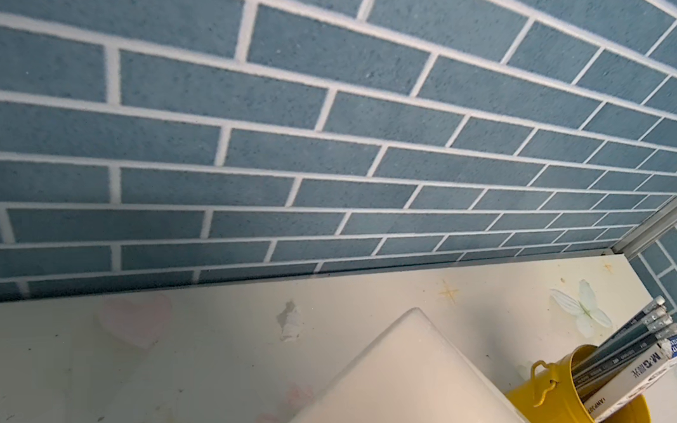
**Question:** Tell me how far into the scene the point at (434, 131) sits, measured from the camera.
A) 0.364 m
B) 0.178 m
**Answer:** A) 0.364 m

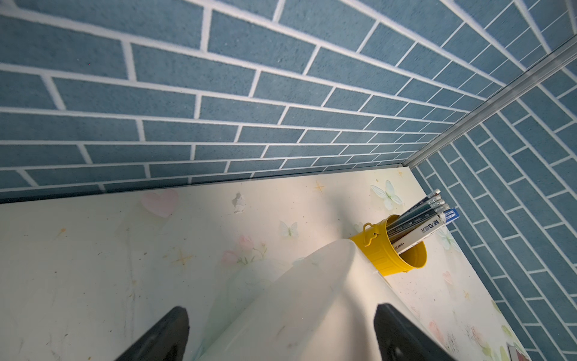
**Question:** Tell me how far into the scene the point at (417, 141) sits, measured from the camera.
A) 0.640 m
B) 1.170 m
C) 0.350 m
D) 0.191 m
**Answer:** A) 0.640 m

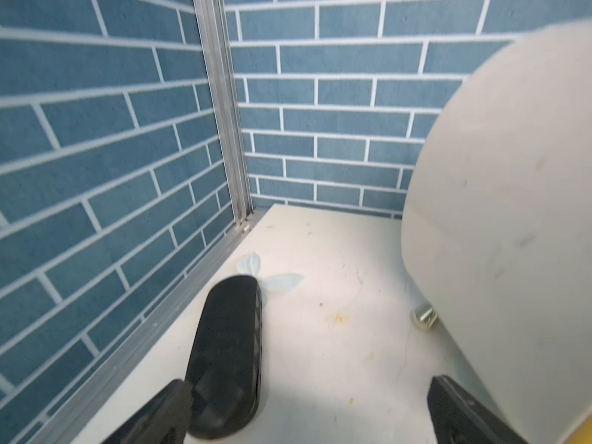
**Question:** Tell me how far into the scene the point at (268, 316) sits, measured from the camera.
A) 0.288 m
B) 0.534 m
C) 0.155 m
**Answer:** A) 0.288 m

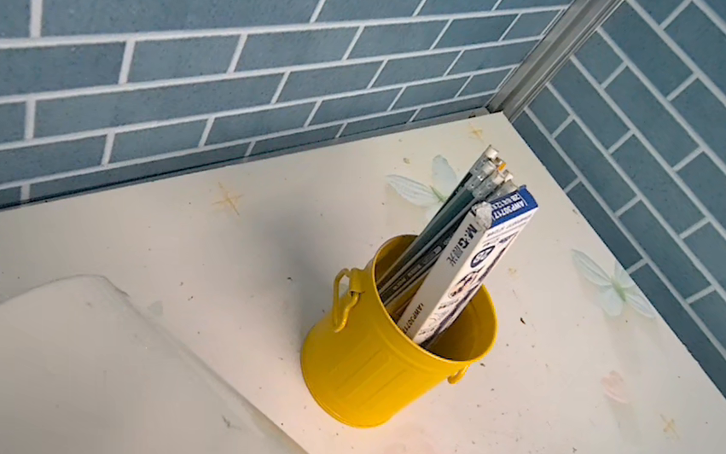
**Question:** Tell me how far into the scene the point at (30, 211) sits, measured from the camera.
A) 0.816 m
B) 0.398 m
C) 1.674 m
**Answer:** B) 0.398 m

